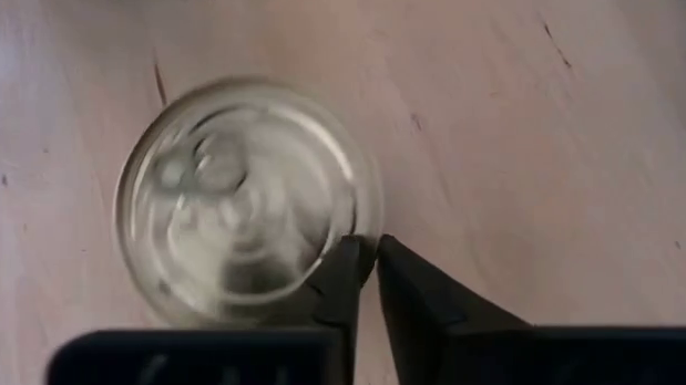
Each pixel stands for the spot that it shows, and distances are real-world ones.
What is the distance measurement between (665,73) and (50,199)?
0.250 meters

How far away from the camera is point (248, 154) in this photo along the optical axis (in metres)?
0.132

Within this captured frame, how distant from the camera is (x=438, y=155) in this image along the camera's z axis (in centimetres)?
13.8

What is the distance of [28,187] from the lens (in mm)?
153

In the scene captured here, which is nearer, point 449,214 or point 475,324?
point 475,324

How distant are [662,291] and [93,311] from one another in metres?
0.219

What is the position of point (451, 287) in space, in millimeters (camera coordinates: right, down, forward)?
(22, 19, 73)

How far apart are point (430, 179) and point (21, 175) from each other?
176mm

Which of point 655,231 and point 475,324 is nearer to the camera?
point 475,324

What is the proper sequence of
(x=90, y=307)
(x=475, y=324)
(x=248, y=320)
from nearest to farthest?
1. (x=475, y=324)
2. (x=248, y=320)
3. (x=90, y=307)

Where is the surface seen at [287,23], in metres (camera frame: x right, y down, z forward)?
(-0.023, -0.070, 0.147)

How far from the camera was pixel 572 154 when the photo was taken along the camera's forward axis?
133 mm

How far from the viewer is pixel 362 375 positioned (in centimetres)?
13.5

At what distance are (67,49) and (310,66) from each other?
0.364ft

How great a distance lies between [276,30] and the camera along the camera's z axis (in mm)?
147

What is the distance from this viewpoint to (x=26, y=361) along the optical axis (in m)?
0.148

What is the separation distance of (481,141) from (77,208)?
16.9 cm

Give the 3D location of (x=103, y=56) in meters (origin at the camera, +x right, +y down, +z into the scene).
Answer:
(-0.105, -0.059, 0.154)

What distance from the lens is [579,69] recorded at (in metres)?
0.135

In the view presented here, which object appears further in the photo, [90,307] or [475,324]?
[90,307]

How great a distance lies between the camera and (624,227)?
0.429ft

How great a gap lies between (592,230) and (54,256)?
8.48 inches

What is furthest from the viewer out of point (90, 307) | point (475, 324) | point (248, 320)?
point (90, 307)
